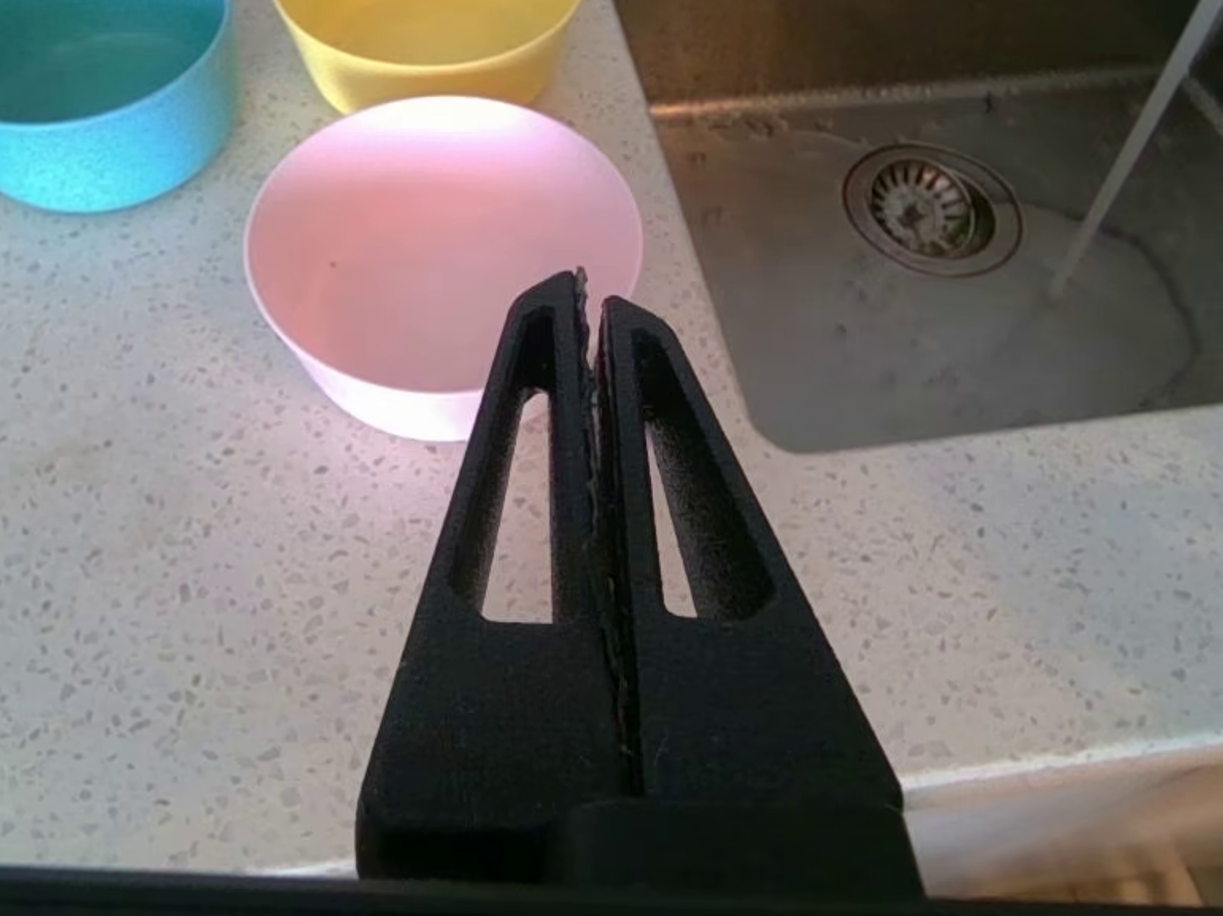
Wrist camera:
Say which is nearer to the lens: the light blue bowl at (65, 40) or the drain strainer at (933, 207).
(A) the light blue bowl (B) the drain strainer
(A)
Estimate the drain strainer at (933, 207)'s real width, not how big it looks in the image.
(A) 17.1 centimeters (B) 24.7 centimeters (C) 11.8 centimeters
(C)
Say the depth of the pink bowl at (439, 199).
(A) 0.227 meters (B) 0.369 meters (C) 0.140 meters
(B)
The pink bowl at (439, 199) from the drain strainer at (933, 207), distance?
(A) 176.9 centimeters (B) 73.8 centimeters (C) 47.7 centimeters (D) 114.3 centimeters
(C)
